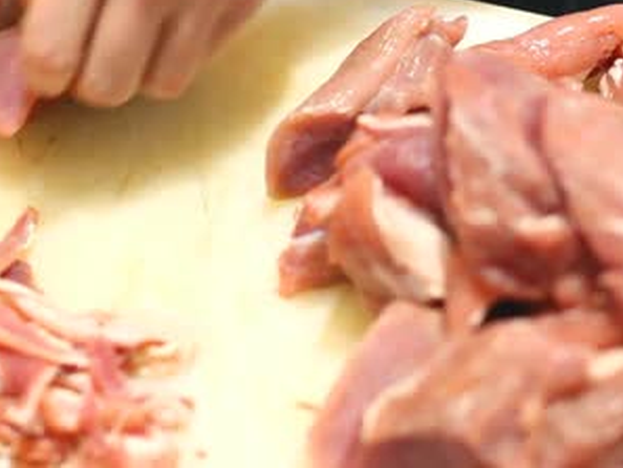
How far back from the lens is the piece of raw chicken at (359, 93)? roughly 117 centimetres
